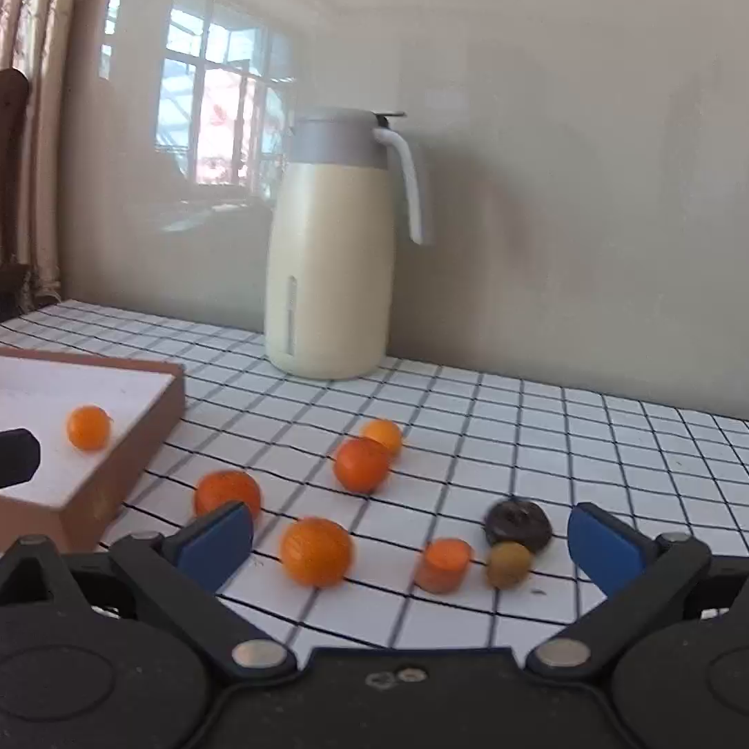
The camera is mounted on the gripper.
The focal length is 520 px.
nearer item, the small orange at (315, 547) vs the cream thermos jug = small orange
the small orange at (315, 547) width (real) (centimeters) = 3.9
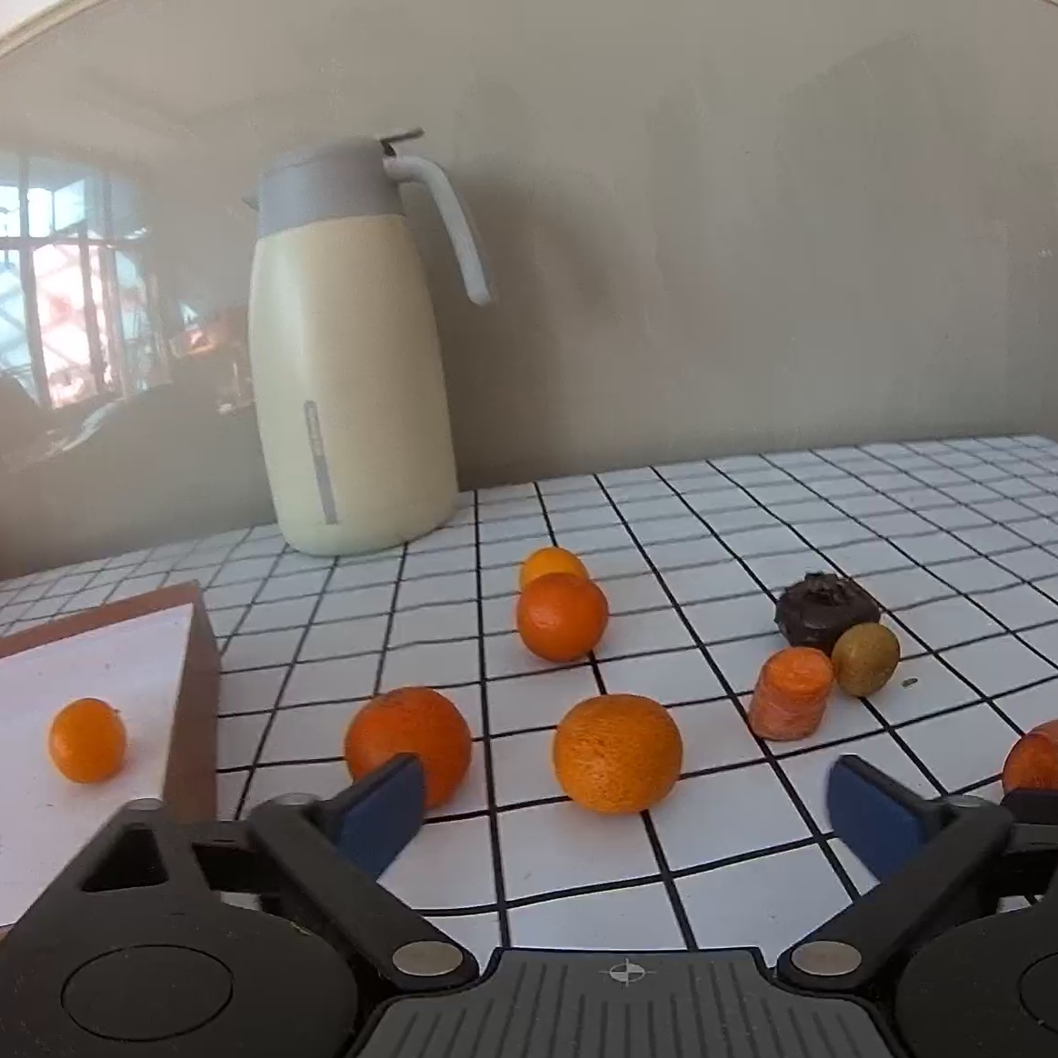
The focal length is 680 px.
nearer item, the grey lid vs the orange at (615, 748) = orange
the orange at (615, 748) width (real) (centimeters) = 3.9
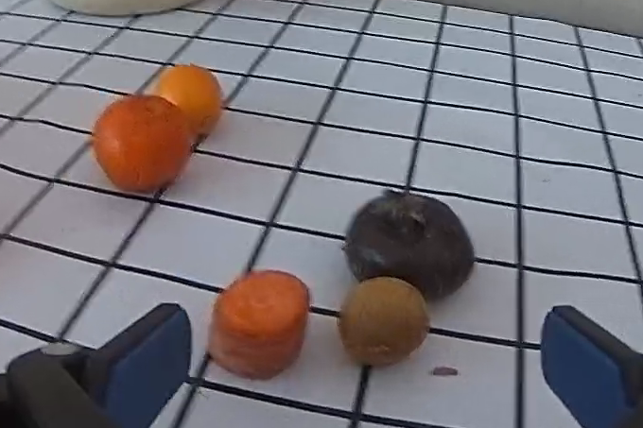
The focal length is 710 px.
nearer item, the carrot stub at (257, 328) vs the dark brown fruit at (410, 239) = carrot stub
the carrot stub at (257, 328) width (real) (centimeters) = 2.6
